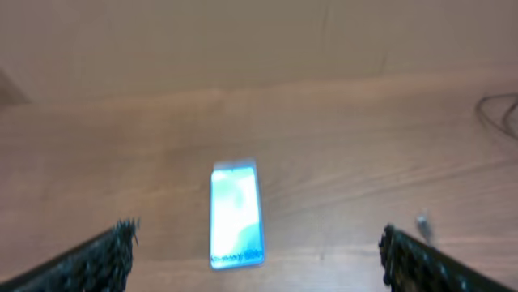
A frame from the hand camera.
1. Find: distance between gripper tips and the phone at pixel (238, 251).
11.4 inches.
